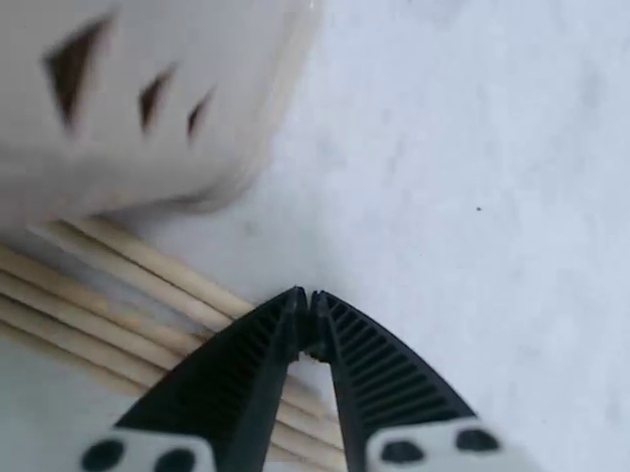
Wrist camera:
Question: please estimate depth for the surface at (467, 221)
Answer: around 5.9 inches

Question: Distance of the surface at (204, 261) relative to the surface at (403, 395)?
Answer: around 3.3 inches

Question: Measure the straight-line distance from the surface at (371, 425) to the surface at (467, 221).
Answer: around 3.3 inches

